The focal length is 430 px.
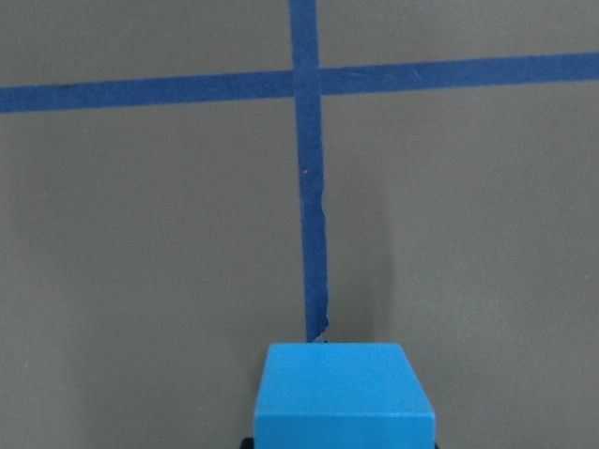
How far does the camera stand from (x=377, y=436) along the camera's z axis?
11.9 cm

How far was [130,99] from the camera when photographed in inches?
6.74

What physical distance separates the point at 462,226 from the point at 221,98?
0.358 feet

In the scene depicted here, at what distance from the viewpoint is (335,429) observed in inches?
4.70

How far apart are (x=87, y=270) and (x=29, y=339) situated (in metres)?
0.043

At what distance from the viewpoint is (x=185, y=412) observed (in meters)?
0.194

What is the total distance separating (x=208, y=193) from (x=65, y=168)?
0.060 metres

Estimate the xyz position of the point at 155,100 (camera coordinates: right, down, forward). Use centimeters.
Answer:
(-5.7, -4.9, 17.1)

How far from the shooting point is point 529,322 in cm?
18.1

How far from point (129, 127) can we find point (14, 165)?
51mm

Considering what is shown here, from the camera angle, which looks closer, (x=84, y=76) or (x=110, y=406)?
(x=84, y=76)

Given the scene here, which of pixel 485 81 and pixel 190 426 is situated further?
pixel 190 426

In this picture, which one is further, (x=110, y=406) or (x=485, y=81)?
(x=110, y=406)

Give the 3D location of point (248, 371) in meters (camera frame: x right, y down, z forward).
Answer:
(-0.022, 0.064, 0.190)

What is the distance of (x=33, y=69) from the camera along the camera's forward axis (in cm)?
17.0

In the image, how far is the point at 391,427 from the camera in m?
0.119

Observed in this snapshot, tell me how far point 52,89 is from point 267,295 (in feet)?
0.392

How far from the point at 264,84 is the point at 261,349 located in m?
0.111

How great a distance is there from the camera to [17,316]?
189 mm

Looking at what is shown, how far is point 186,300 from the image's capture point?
18.5cm

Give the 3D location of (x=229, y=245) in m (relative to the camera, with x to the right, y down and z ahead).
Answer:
(-0.029, 0.009, 0.180)
